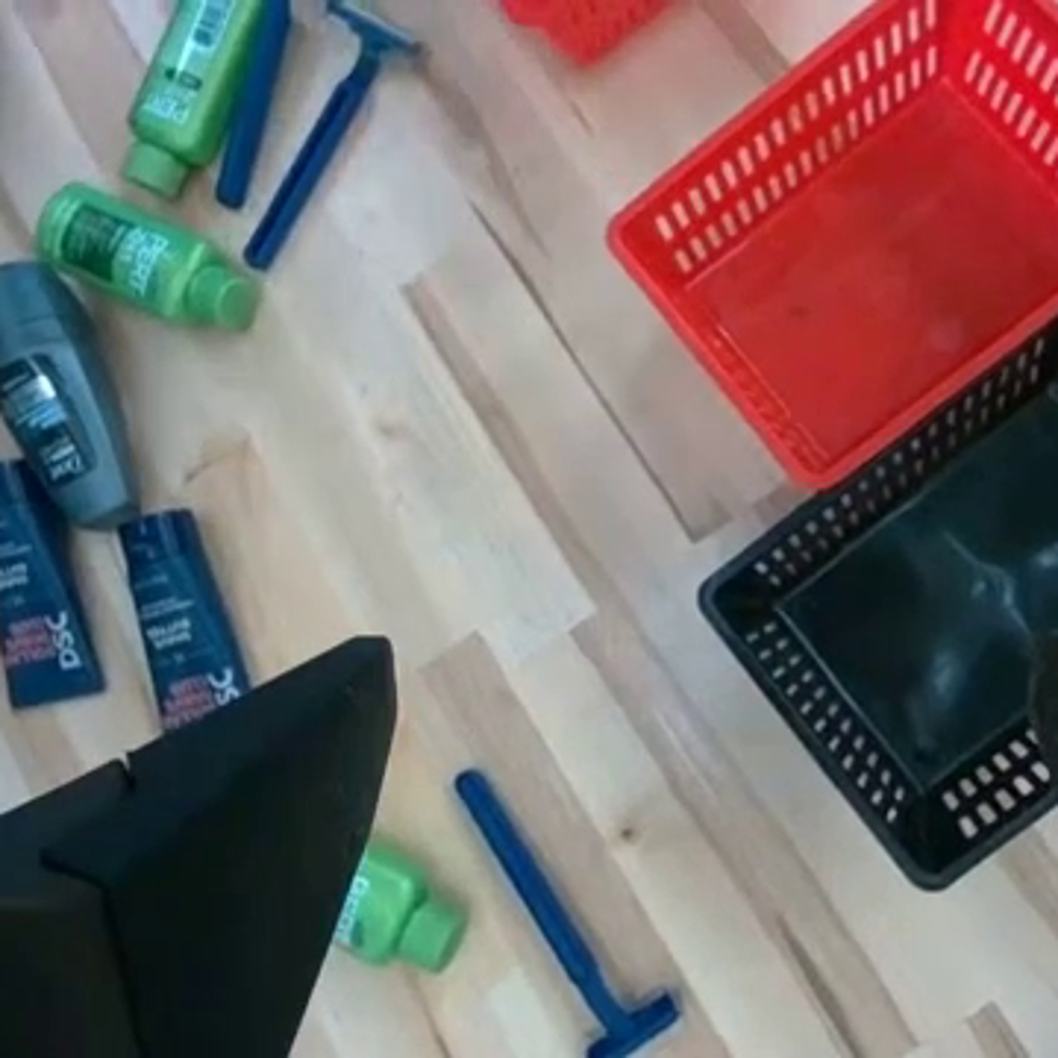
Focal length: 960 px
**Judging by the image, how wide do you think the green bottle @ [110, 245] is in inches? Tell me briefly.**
About 1.4 inches.

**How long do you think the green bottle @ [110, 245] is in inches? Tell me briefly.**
I make the green bottle @ [110, 245] about 4.0 inches.

